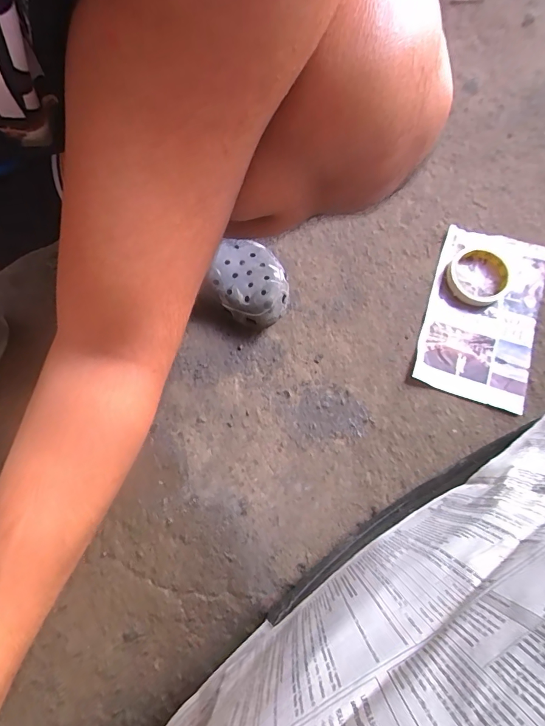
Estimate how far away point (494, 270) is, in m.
0.568
